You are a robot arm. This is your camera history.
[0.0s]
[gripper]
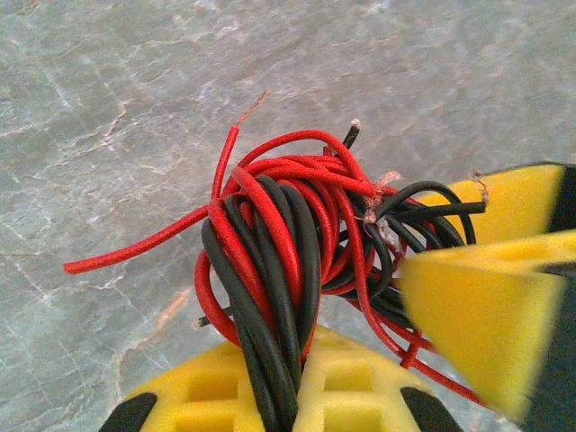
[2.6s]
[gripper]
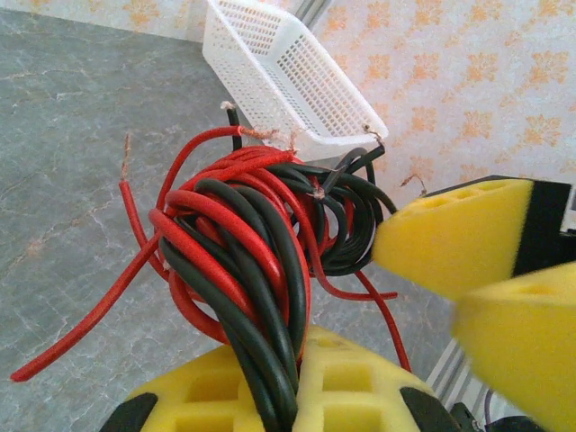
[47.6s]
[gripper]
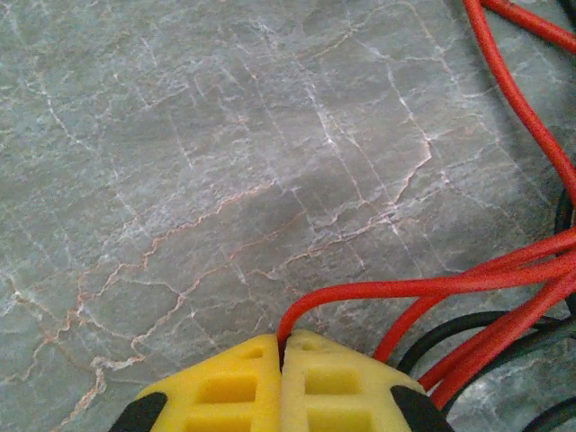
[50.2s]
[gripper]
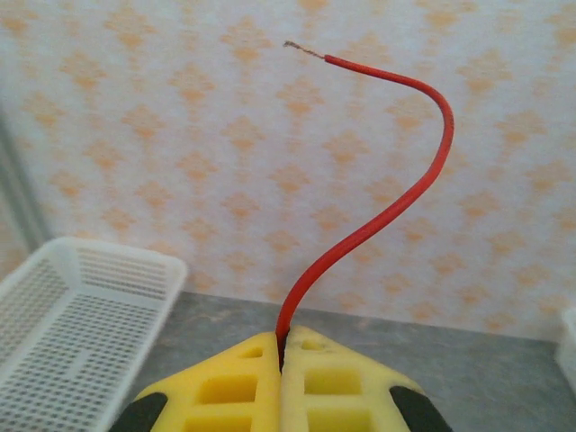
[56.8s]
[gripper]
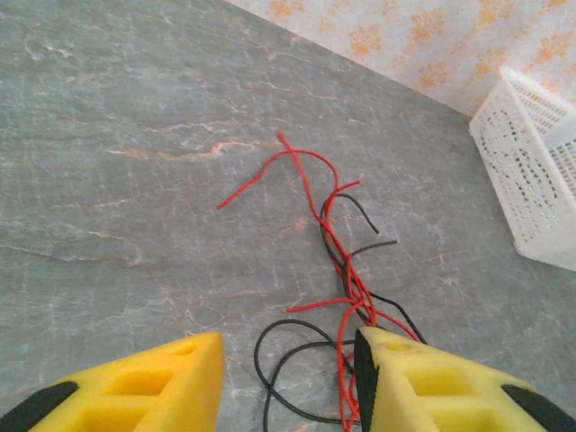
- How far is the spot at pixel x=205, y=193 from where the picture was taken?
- That's 12.7 inches.
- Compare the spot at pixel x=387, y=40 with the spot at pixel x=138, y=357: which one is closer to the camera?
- The spot at pixel x=138, y=357 is the nearer one.
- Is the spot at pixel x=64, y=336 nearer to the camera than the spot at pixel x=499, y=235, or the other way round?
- That would be the spot at pixel x=64, y=336.
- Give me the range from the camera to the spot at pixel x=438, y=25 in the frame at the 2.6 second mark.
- That's 24.4 inches.
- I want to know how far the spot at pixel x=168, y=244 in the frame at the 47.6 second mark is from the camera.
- Somewhere near 3.7 inches.
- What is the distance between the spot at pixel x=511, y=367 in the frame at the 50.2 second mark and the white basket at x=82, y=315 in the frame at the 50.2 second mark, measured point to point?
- Around 30.6 inches.
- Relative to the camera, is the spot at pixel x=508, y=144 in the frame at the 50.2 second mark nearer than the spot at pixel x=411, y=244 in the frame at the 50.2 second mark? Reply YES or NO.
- YES
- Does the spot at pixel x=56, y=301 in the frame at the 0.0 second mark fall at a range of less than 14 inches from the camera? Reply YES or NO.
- YES
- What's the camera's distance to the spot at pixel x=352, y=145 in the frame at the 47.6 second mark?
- Close to 3.6 inches.
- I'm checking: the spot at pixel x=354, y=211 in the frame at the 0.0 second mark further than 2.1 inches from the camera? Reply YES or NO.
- YES
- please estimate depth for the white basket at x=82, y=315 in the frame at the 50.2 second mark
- It's about 24.7 inches away.
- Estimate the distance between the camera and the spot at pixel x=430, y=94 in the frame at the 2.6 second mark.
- The camera is 25.7 inches from the spot at pixel x=430, y=94 in the frame at the 2.6 second mark.
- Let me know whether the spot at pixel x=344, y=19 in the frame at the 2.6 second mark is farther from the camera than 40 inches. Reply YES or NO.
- NO
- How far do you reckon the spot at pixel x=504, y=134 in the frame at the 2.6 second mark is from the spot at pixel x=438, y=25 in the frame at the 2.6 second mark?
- I get 8.8 inches.
